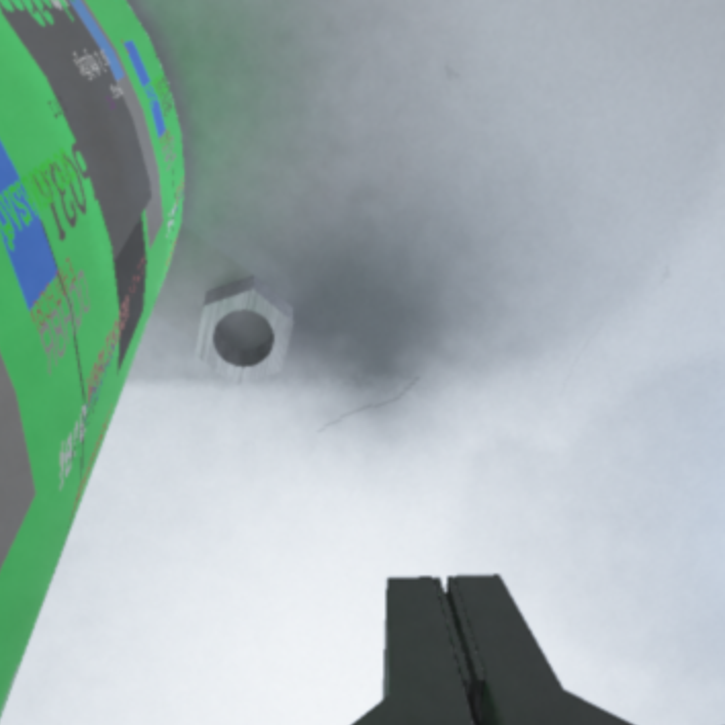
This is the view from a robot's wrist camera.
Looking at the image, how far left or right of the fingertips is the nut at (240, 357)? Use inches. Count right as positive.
-1.1
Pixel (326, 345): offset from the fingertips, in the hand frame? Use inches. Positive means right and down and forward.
[-0.6, -1.1, 1.3]
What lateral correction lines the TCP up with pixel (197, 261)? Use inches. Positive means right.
-1.3
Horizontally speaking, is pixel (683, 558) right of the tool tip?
yes
